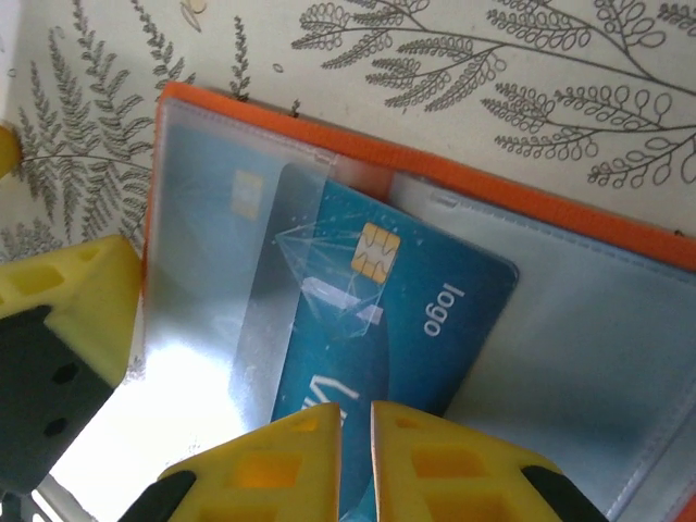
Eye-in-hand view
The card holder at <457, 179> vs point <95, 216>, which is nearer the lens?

The card holder at <457, 179> is nearer.

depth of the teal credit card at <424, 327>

Somewhere near 9.4 cm.

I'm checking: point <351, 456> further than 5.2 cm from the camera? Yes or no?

Yes.

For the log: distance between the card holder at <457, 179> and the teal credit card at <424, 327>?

Around 3.2 cm, point to point.

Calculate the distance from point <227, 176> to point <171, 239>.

3.3 cm

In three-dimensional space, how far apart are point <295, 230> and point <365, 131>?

roughly 2.9 cm

